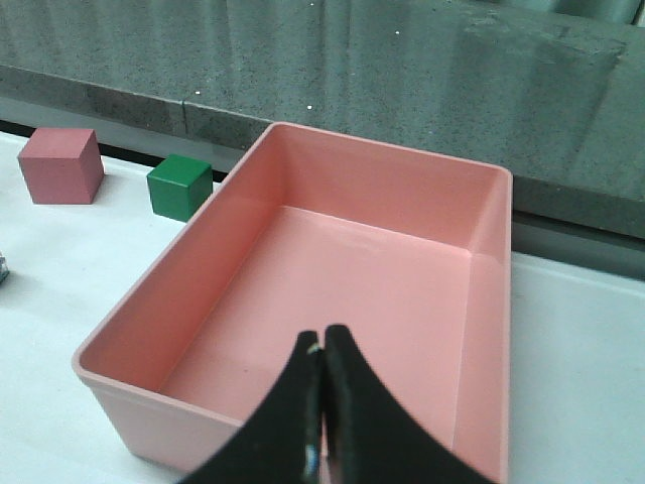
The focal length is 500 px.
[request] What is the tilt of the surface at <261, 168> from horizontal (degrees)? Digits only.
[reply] 85
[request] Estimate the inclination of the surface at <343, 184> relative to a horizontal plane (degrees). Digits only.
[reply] 89
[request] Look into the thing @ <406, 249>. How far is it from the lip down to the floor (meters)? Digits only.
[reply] 0.10
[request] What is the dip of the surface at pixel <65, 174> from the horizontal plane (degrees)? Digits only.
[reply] 89
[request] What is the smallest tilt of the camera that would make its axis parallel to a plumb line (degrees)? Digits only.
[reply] 49
